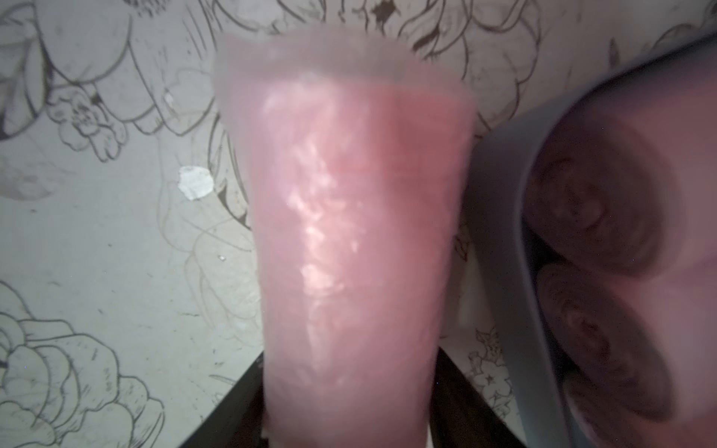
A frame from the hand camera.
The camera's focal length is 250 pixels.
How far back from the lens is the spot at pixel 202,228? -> 9.3 centimetres
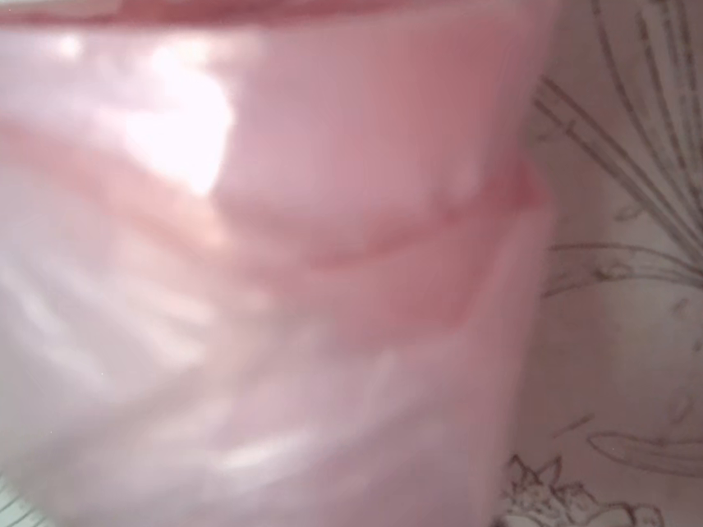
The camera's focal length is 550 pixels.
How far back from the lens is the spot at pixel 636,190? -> 8.1 centimetres
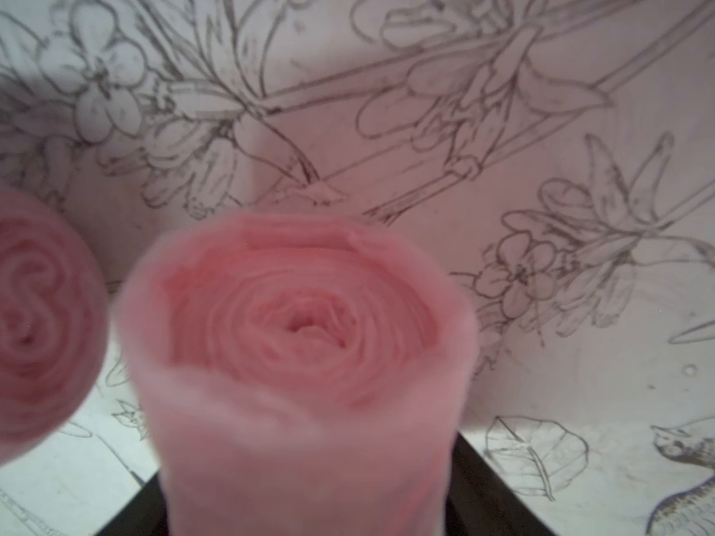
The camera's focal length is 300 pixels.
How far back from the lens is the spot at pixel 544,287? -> 8.5 centimetres
